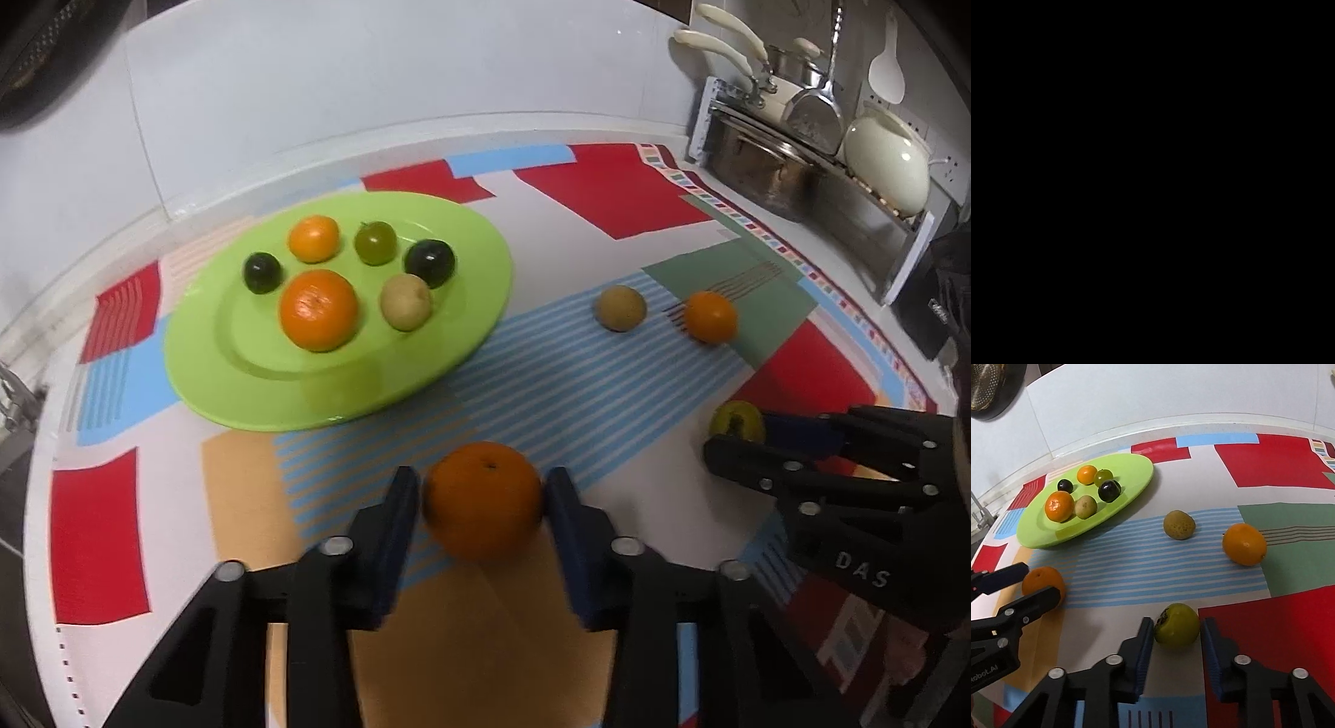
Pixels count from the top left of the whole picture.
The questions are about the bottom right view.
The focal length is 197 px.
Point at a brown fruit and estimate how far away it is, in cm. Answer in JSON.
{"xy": [1179, 524], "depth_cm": 16.1}
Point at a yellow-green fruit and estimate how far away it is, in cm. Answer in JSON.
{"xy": [1177, 628], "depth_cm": 10.5}
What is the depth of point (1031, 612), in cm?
10.5
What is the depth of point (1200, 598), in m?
0.141
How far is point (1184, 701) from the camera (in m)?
0.100
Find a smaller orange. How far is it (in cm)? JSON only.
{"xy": [1244, 548], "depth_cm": 13.6}
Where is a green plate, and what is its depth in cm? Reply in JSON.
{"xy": [1130, 483], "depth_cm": 22.8}
